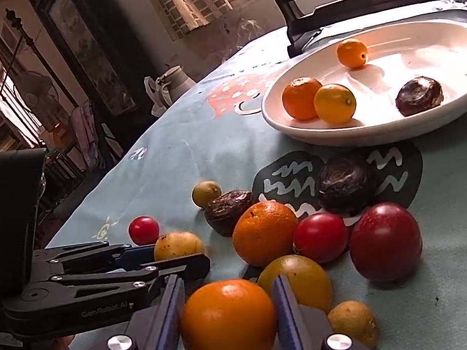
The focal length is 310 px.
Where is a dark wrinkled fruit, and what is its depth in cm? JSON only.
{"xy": [224, 211], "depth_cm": 24.3}
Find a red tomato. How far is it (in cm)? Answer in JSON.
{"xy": [386, 238], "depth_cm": 13.5}
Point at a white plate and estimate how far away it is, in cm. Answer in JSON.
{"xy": [451, 52], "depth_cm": 25.1}
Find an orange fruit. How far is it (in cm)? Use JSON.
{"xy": [227, 319], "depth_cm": 9.8}
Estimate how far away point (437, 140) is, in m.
0.19
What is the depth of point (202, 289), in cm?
10.9
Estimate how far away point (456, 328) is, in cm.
10.8
